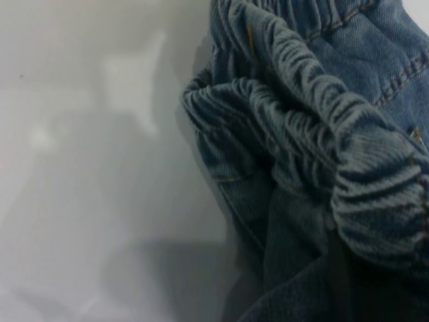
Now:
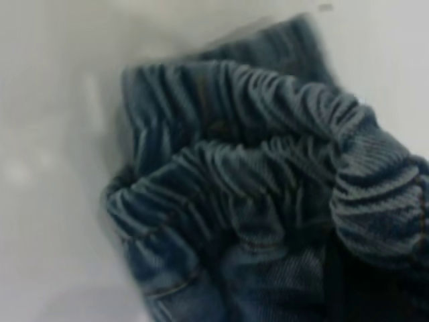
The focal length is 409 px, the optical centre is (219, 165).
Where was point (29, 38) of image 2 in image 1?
out of view
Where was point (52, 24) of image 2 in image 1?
out of view
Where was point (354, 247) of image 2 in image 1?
on the gripper
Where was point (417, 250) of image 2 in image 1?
on the gripper
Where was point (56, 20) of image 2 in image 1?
out of view
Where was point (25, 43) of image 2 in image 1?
out of view
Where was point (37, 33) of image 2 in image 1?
out of view
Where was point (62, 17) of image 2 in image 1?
out of view
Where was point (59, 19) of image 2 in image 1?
out of view
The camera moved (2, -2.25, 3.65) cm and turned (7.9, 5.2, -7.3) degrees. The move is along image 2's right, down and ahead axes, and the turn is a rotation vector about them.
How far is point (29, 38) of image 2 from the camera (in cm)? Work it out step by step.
Match in image 1: out of view, so can't triangulate
Depth by eye ≈ 13.6 cm
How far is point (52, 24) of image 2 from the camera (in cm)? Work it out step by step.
Match in image 1: out of view, so can't triangulate
Depth by eye ≈ 14.0 cm
